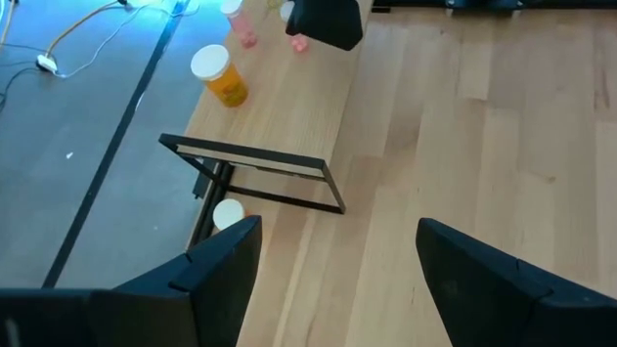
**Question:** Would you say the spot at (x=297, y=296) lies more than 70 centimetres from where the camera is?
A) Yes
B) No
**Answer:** B) No

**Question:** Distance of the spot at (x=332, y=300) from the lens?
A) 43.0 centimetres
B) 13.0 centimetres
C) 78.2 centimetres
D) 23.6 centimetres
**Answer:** A) 43.0 centimetres

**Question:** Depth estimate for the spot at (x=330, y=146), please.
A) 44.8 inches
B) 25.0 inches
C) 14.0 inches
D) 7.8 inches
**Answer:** C) 14.0 inches

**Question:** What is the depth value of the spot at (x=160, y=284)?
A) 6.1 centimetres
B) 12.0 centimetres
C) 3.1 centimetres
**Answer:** A) 6.1 centimetres

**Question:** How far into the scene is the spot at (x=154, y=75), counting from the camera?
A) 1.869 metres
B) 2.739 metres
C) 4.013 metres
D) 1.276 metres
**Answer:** A) 1.869 metres

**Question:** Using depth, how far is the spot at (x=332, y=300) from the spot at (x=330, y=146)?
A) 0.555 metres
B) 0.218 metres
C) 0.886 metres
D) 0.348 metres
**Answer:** B) 0.218 metres

